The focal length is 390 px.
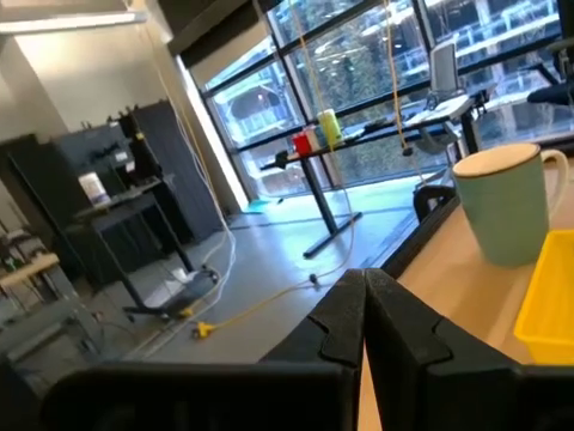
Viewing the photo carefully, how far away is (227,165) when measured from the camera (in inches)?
189.56

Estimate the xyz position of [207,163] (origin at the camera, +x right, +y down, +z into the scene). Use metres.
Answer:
(-0.923, -0.614, 4.717)

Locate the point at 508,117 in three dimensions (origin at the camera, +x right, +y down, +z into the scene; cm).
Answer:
(177.0, -78.0, 291.2)

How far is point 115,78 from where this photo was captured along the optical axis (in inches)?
166.45

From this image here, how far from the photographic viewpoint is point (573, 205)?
1.557ft

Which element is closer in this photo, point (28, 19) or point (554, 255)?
point (554, 255)

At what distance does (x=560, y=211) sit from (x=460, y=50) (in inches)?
117.29

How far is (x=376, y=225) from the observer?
2.91 metres

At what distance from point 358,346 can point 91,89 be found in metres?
4.64

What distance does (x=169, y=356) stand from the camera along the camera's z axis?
2417mm

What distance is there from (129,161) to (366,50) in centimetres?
232.1

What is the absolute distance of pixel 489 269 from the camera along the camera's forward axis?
42.0cm

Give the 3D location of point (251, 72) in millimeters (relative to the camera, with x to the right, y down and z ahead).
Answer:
(-360, -1511, 4171)

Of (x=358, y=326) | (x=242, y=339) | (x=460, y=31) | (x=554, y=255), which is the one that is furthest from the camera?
(x=460, y=31)

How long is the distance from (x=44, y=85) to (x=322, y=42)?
2.61m

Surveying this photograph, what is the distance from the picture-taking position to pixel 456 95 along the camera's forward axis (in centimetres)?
227.9

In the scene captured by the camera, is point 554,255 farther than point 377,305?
Yes

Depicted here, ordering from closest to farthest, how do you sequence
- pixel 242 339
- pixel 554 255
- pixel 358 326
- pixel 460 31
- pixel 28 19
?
pixel 358 326, pixel 554 255, pixel 242 339, pixel 460 31, pixel 28 19

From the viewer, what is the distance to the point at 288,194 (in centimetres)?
465.0

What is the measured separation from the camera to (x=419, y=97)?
128.65 inches

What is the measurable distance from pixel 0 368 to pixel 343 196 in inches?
109.66

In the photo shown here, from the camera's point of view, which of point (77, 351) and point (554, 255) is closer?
point (554, 255)

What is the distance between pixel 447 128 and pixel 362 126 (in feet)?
1.87
